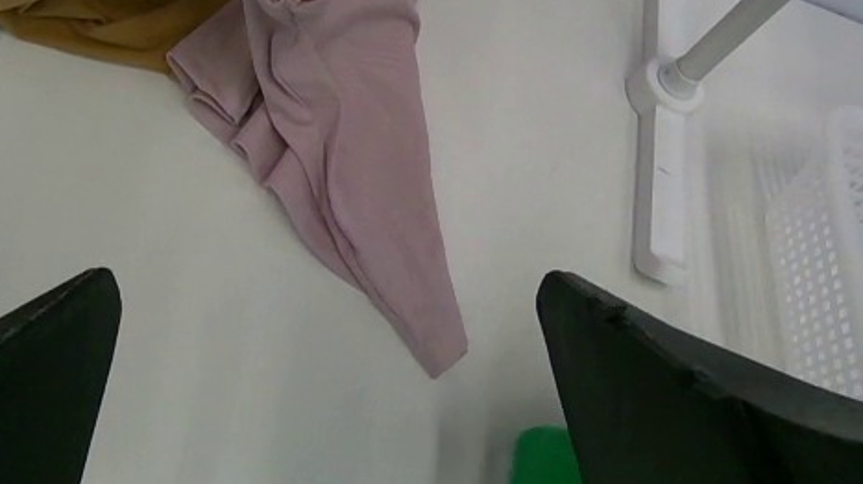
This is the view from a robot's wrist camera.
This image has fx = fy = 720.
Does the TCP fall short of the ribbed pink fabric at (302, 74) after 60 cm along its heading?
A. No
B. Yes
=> A.
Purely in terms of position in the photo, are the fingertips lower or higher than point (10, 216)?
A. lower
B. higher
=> A.
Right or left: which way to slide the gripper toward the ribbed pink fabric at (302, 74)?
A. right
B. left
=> B.
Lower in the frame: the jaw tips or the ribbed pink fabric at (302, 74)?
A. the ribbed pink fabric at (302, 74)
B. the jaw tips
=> B.
